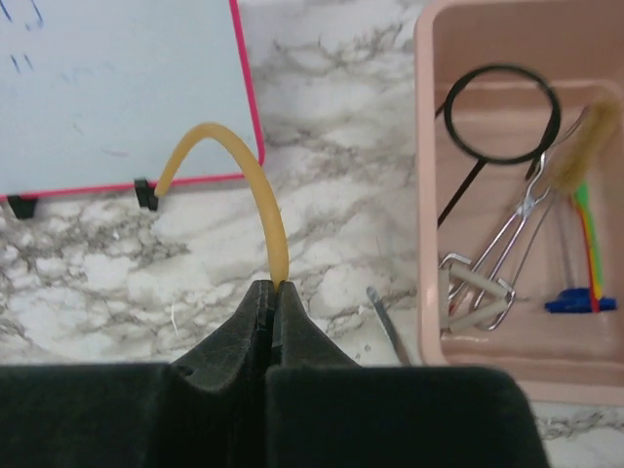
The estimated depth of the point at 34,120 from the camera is 40.4 cm.
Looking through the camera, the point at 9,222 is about 47.7 cm away.
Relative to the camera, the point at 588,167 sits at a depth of 38.8 cm.
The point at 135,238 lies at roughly 45.7 cm from the camera.
